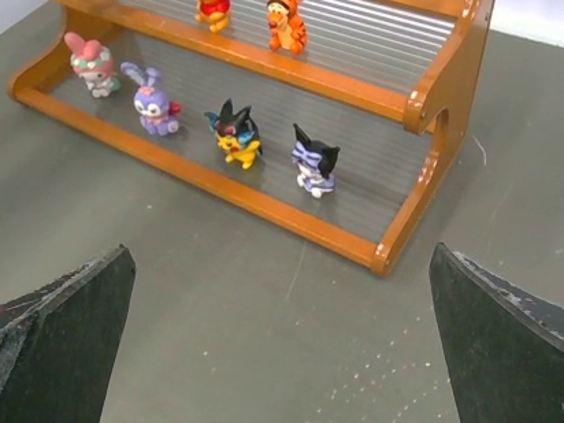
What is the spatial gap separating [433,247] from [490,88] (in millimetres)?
228

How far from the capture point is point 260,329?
1.471 feet

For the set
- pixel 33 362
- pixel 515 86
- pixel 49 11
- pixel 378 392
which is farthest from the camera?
pixel 49 11

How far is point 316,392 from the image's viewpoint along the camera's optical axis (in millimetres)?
412

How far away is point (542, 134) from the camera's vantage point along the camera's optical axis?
54.0 centimetres

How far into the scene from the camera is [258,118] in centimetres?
59.2

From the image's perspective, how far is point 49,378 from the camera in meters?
0.100

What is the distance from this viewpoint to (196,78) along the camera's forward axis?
64.5cm

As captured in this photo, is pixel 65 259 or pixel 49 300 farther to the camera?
pixel 65 259

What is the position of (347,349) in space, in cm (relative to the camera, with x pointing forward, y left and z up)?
(42.9, -5.2, -10.9)

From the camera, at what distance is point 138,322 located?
0.464 meters

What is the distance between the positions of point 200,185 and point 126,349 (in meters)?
0.165

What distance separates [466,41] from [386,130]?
0.619 ft

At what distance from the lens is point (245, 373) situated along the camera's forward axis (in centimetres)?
42.8

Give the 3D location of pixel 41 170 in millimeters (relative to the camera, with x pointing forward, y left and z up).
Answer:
(585, 261, 45)

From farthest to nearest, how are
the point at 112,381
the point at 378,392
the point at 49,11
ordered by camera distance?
the point at 49,11 > the point at 112,381 > the point at 378,392

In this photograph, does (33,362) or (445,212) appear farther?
(445,212)

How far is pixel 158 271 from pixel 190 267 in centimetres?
3.0

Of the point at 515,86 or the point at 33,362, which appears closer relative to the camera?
the point at 33,362

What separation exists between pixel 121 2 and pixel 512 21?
47.7 cm

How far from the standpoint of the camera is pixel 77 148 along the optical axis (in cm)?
59.9

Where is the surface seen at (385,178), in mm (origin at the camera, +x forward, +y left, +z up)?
(525, -102, 33)

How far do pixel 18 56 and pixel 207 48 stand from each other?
0.422 metres
